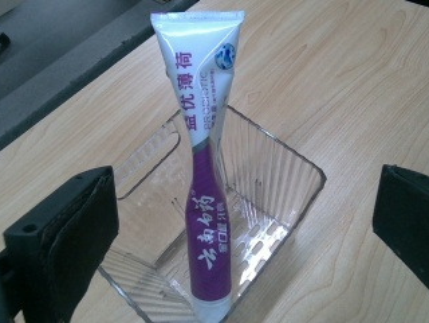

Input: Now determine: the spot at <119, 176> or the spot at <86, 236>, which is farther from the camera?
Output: I think the spot at <119, 176>.
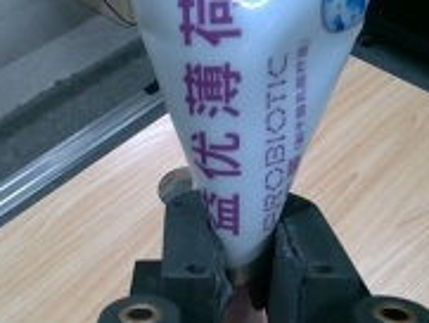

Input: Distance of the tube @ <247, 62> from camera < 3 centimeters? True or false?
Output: false
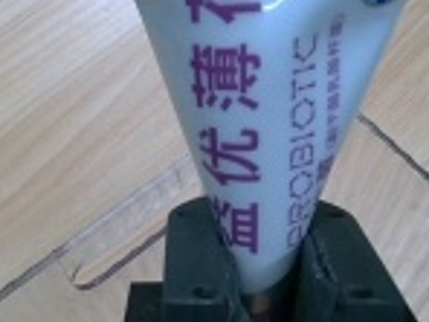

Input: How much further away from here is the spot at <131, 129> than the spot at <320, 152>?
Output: Roughly 23.3 centimeters farther from the camera.
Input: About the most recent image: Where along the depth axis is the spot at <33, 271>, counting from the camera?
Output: About 13.9 centimeters.
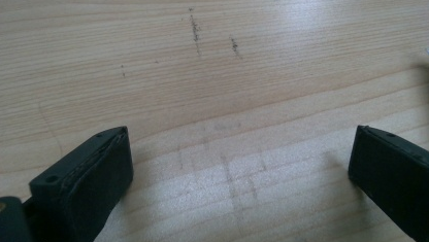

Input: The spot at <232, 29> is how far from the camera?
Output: 13.4 centimeters or so.
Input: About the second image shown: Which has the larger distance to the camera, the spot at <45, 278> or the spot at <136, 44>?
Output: Looks like the spot at <136, 44>.
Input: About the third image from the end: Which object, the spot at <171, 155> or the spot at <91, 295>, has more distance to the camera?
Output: The spot at <171, 155>, by depth.
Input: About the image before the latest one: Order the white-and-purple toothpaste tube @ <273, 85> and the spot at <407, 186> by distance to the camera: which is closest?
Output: The white-and-purple toothpaste tube @ <273, 85> is the nearer one.
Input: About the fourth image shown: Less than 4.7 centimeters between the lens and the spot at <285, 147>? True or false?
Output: false
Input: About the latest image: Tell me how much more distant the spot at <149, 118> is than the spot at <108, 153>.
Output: It's 3.9 centimeters deeper.
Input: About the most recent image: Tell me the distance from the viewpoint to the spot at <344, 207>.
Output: 8.9 centimeters from the camera.
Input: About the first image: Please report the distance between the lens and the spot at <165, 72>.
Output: 36.3 centimeters from the camera.
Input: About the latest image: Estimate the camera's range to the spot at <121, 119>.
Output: 10.8 centimeters, roughly.
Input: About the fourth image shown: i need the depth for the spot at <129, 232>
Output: The spot at <129, 232> sits about 8.6 centimeters away.
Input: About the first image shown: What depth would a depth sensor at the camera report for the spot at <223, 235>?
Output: About 17.8 centimeters from the camera.
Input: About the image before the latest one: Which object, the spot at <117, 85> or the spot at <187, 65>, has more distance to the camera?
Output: The spot at <117, 85> sits farther back.
